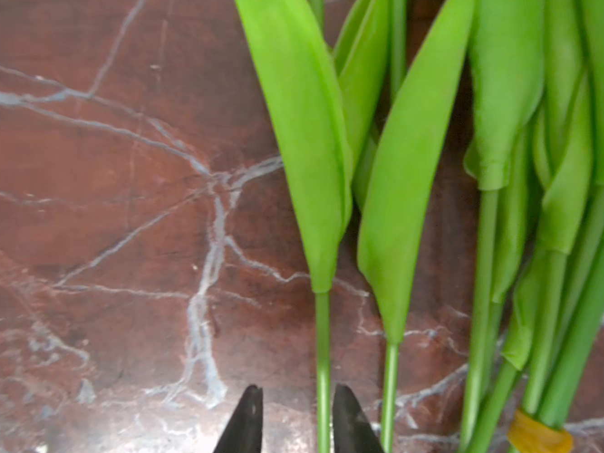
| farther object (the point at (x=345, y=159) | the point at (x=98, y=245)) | point at (x=98, y=245) |
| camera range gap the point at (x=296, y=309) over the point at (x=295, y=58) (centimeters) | 3.8 |
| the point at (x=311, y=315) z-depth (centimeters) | 12.0 |
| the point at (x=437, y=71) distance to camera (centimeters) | 8.5 |
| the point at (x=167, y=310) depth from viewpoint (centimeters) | 11.6 |
